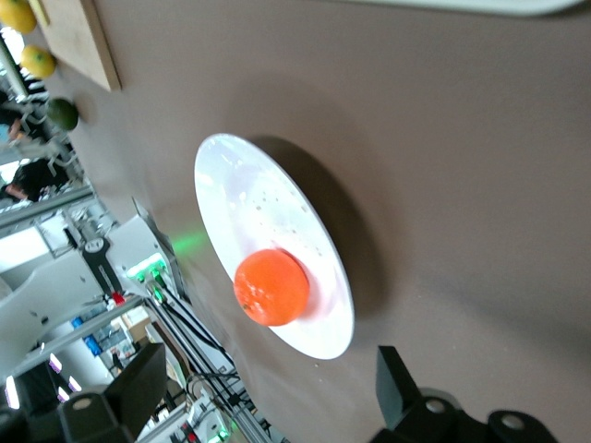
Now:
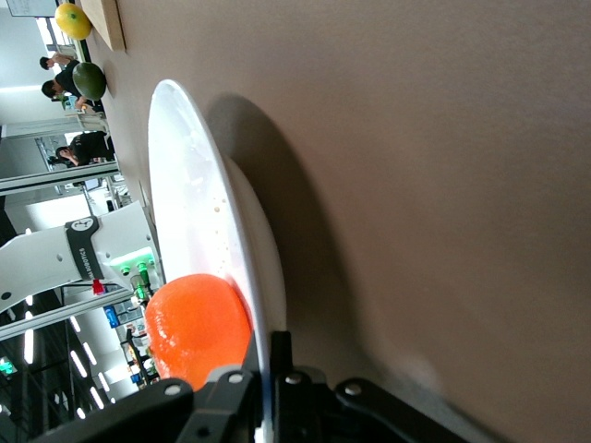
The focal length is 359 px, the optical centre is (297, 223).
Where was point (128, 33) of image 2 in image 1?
[128, 77]
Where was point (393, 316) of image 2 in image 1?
[392, 227]
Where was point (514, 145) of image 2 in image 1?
[429, 143]
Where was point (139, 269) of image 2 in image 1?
[153, 275]
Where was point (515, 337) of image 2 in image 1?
[444, 215]
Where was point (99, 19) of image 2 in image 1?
[89, 64]
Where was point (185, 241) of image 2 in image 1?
[227, 229]
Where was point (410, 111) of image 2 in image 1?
[387, 132]
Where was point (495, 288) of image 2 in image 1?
[433, 198]
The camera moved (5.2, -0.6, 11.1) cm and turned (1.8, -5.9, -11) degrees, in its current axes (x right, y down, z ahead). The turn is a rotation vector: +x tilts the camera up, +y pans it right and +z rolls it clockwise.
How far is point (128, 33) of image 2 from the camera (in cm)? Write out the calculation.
In image 1: (128, 77)
Lens distortion: small
With the camera's turn undone = (128, 77) rotated by (-1.8, 5.9, 11) degrees = (201, 71)
Disparity in x = 201 - 128 = 73 px
Pixels from centre = 201 - 297 = -96 px
Depth = (focal length × move right - pixels from centre × move ahead) / disparity = (359 × 5.2 - (-96) × 11.1) / 73 = (1866.8 - (-1065.6)) / 73 = 2932.4 / 73 = 40.2 cm
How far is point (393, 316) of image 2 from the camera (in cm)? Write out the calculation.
In image 1: (392, 227)
Lens distortion: small
With the camera's turn undone = (392, 227) rotated by (-1.8, 5.9, 11) degrees = (429, 261)
Disparity in y = 261 - 316 = -55 px
Pixels from centre = 261 - 223 = 38 px
Depth = (focal length × move down - pixels from centre × move ahead) / disparity = (359 × (-0.6) - 38 × 11.1) / (-55) = (-215.4 - 421.8) / (-55) = -637.2 / (-55) = 11.6 cm
